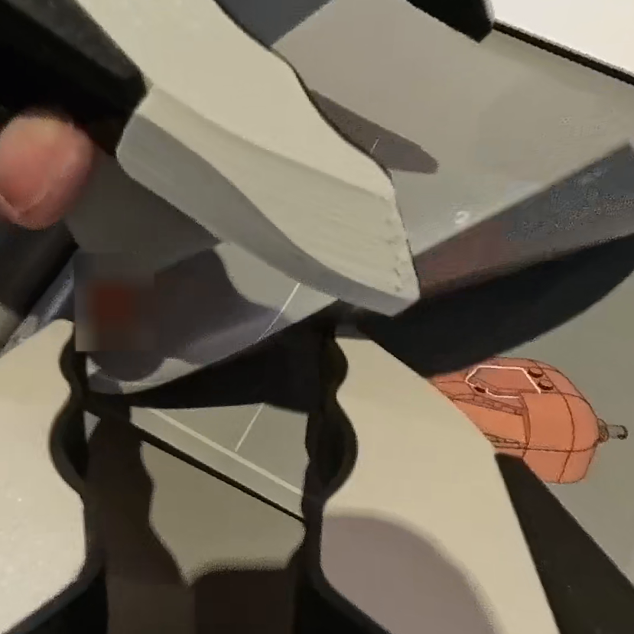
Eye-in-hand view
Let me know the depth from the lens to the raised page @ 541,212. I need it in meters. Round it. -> 0.14 m.
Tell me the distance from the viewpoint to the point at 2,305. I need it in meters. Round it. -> 0.18 m.
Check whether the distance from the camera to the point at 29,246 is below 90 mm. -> No.
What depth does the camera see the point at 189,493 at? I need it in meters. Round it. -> 0.17 m.
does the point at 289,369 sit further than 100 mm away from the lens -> Yes.
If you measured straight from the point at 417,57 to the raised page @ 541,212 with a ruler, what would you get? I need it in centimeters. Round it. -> 15 cm.
